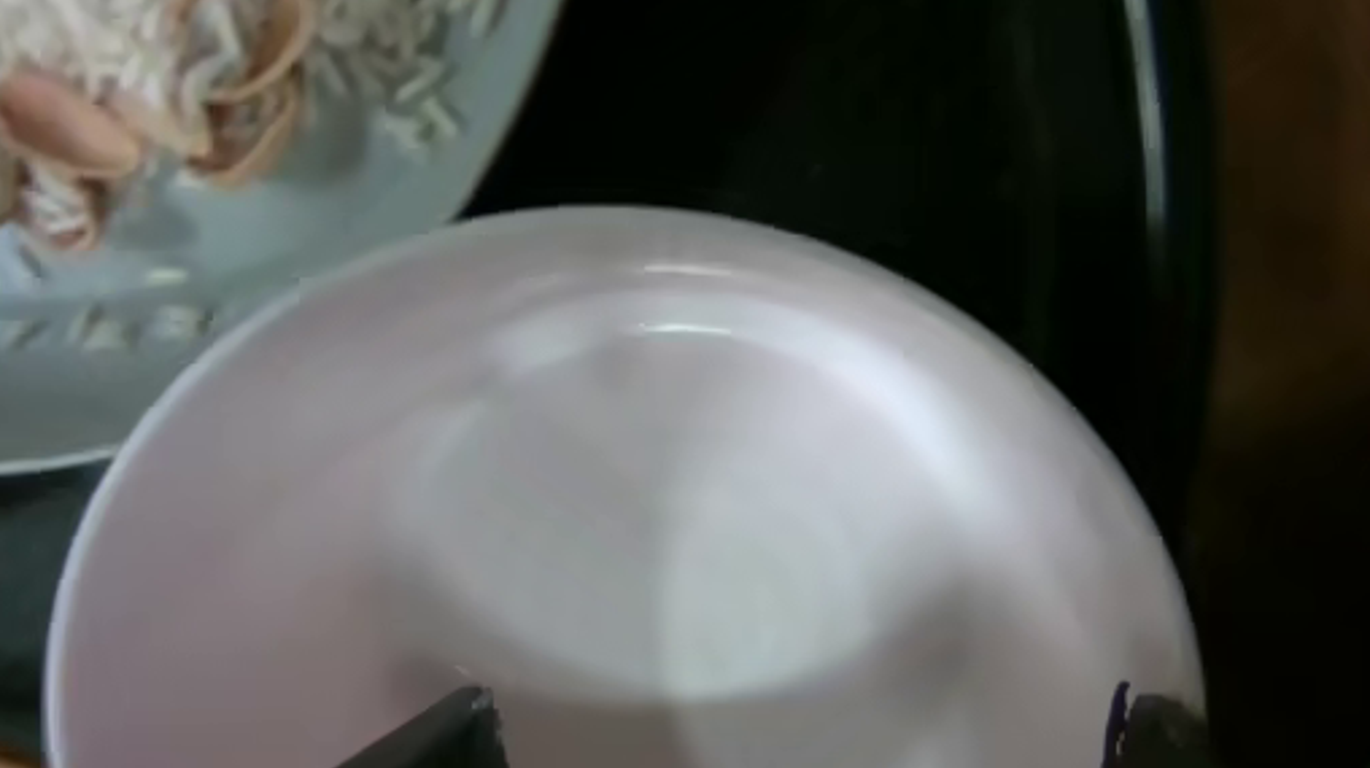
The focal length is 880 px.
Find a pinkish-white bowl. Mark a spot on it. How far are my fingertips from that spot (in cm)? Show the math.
Where the fingertips would meet: pixel (807, 738), depth ≈ 9.5 cm
Pinkish-white bowl: pixel (632, 553), depth ≈ 13.2 cm
Ahead = object depth - fingertip depth = 13.2 - 9.5 = 3.7 cm
Right of the fingertips ≈ -2.6 cm
Down from the fingertips ≈ -1.4 cm
Total distance = sqrt(ahead^2 + right^2 + down^2) = sqrt(3.7^2 + (-2.6)^2 + (-1.4)^2) = 4.7 cm
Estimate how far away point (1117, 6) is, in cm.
10.3
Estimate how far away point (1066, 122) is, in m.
0.12
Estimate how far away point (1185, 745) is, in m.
0.08
